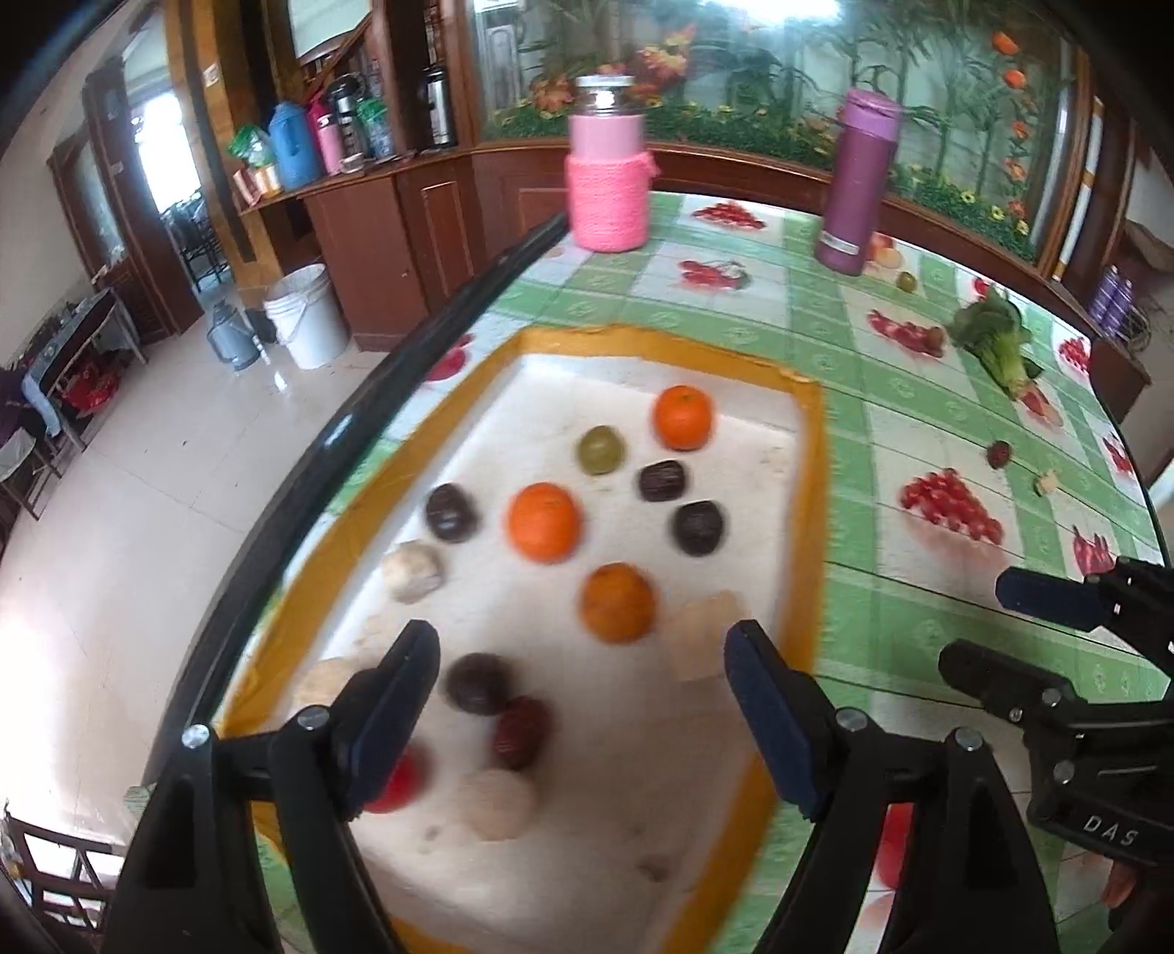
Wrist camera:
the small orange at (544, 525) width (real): 31 millimeters
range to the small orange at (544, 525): 185 millimeters
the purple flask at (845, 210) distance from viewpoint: 331 millimeters
